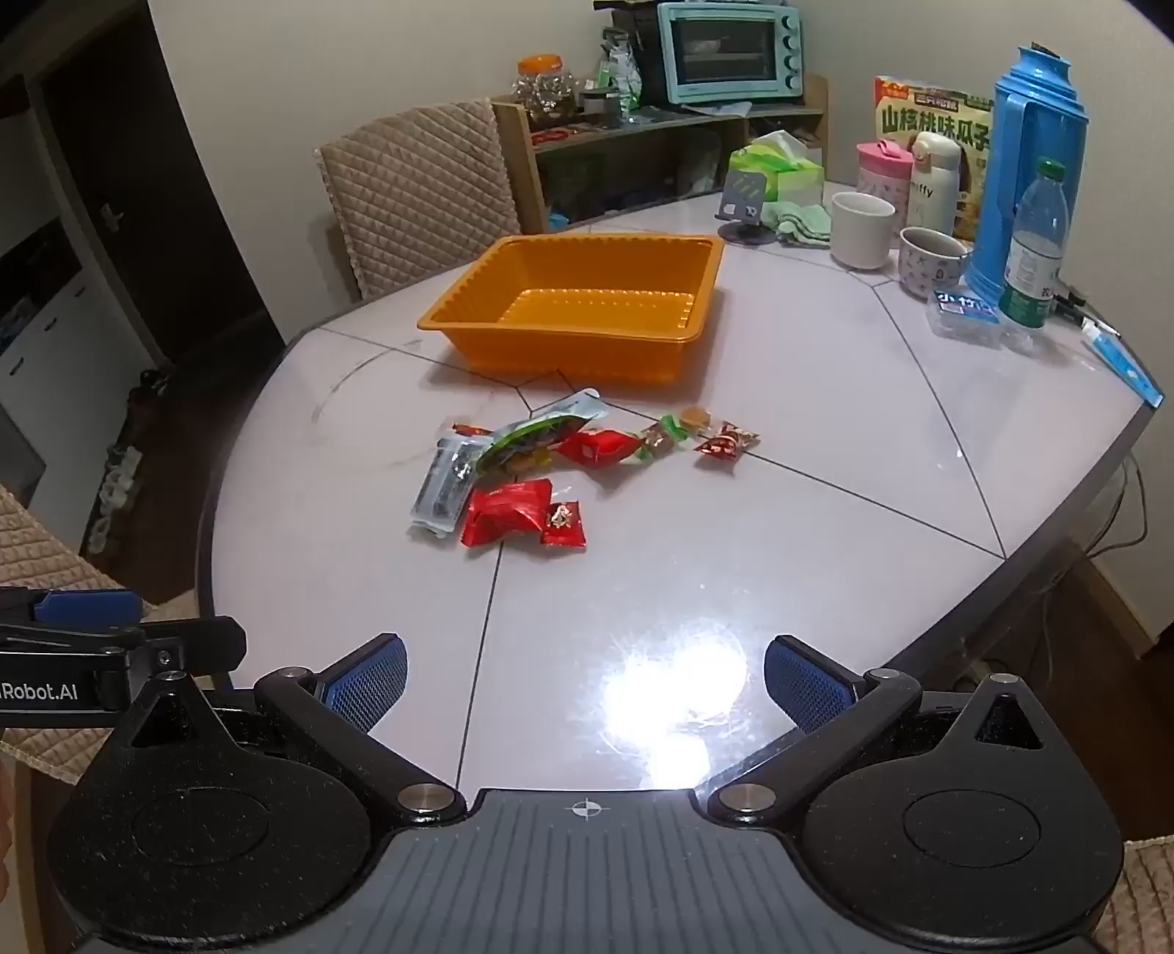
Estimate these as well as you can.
Input: Would a 2 inches slot accommodate the red candy at (x=519, y=508) widthwise? Answer yes or no.
Output: yes
Input: Determine the length of the red candy at (x=519, y=508). Measure in inches. Just the number.
Output: 2.5
Input: How far back from the lens is the orange tray, in inches? Just the number.
Output: 23.6
